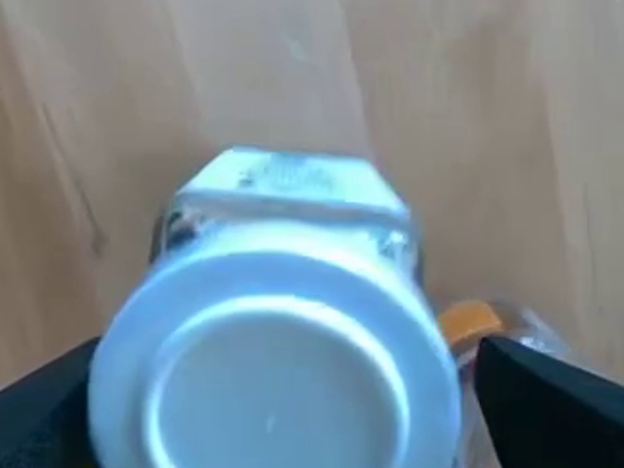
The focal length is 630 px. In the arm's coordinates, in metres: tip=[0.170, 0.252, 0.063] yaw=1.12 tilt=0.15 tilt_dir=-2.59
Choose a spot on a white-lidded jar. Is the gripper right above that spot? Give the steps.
White-lidded jar: at (272, 395)
Where the gripper would land: (305, 362)
Offset right in the image ≈ -0.003 m
Offset up in the image ≈ 0.011 m, after correcting for the viewing angle (in raw pixels, the point is below the landing spot)
Image right, in the arm's axes = (cos(yaw), sin(yaw)) = (cos(1.12), sin(1.12)) = (0.436, 0.900)
Image up, in the arm's axes = (-sin(yaw), cos(yaw)) = (-0.900, 0.436)
Move = offset right · image right + offset up · image up = -0.003 · (0.436, 0.900) + 0.011 · (-0.900, 0.436) = (-0.011, 0.002) m
Goal = tip + move = (0.170, 0.252) + (-0.011, 0.002) = (0.159, 0.254) m
Length of the move = √((-0.011)² + 0.002²) = 0.011 m
Lined up (within 0.02 m)? 0.011 < 0.02, so yes
